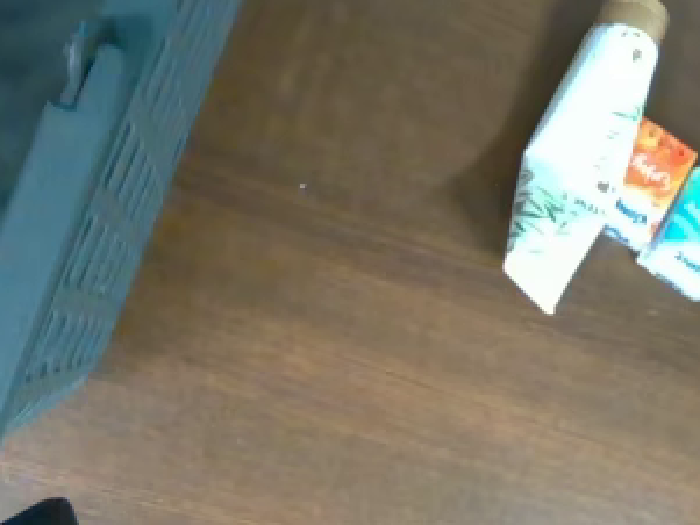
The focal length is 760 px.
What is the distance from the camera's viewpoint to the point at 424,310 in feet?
1.558

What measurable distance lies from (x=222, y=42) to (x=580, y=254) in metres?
0.249

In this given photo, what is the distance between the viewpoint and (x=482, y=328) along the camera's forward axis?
475 mm

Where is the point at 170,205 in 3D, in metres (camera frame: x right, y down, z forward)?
(-0.105, -0.034, 0.475)

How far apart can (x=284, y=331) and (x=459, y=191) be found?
0.464 ft

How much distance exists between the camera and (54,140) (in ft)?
0.739

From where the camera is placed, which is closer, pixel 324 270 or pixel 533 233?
pixel 533 233

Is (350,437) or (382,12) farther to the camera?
(382,12)

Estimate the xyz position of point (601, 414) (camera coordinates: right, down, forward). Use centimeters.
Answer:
(16.3, 9.9, 47.2)

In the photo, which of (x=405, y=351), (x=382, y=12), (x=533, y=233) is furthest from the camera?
(x=382, y=12)

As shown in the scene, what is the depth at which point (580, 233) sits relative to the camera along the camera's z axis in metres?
0.450

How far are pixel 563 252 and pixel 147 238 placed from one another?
0.811 ft

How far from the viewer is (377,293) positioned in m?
0.475

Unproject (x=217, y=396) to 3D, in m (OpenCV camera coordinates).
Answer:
(-0.076, 0.079, 0.460)

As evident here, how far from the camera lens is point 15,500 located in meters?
0.445

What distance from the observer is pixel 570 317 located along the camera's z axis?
0.480m

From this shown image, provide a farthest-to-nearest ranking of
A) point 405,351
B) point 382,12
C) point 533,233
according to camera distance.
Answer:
point 382,12 → point 405,351 → point 533,233

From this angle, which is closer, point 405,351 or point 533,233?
point 533,233

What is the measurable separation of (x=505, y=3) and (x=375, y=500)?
338mm

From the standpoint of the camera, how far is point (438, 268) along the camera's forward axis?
1.572ft

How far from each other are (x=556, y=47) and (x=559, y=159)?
3.78 inches

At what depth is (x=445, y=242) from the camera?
1.581 ft

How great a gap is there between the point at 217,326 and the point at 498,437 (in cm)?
18.5
